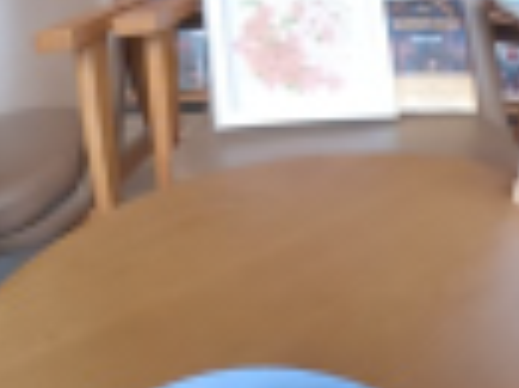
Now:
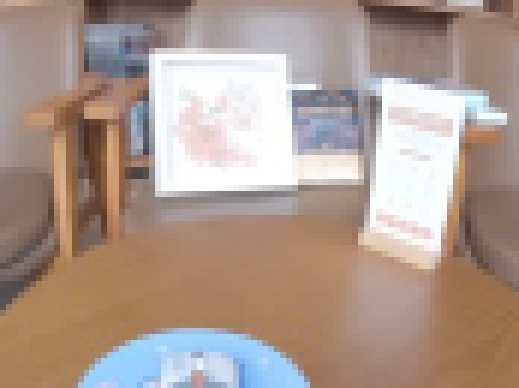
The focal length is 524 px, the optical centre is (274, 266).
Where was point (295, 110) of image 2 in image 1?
[389, 20]
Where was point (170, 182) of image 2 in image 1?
[232, 111]
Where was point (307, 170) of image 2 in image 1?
[408, 95]
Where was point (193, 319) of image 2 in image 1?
[265, 342]
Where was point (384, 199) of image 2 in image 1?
out of view
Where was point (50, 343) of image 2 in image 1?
out of view
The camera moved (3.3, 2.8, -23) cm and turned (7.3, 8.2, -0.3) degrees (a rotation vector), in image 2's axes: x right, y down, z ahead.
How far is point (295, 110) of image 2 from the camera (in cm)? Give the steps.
Match in image 1: (389, 20)
Lens distortion: too large to triangulate
Estimated depth ≈ 109.5 cm
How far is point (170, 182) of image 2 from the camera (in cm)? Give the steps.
Match in image 1: (232, 111)
Lens distortion: too large to triangulate
Estimated depth ≈ 98.8 cm
